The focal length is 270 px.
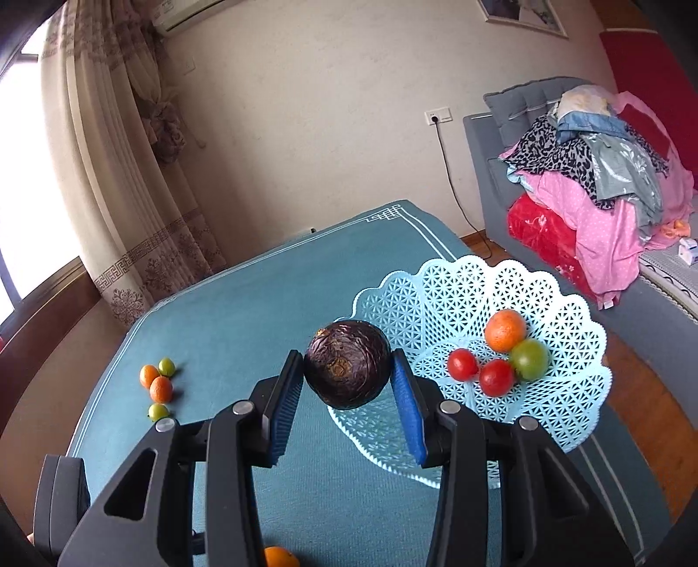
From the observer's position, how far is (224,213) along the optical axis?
1459 millimetres

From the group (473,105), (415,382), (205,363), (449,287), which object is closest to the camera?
(415,382)

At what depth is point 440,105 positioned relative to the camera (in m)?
1.29

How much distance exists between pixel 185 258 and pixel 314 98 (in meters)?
1.10

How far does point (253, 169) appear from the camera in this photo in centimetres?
137.0

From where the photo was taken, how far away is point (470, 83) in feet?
3.96

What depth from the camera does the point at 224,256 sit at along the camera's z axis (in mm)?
1583

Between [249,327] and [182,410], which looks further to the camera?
[249,327]

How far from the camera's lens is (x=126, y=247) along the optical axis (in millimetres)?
712

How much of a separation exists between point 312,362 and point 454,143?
174.3 centimetres

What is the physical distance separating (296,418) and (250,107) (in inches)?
61.82

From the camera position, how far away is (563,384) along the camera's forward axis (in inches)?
5.49

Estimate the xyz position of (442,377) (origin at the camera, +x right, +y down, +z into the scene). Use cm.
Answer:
(8.0, 7.5, 20.4)

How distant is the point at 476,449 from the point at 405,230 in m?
0.45

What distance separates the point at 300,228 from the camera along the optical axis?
5.157ft

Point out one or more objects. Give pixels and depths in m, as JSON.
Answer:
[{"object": "dark purple fruit", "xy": [347, 364], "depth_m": 0.107}, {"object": "basket", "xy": [563, 393], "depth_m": 0.134}]

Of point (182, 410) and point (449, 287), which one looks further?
point (182, 410)

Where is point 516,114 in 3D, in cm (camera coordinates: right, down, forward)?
(99.8, -101.4, 109.0)
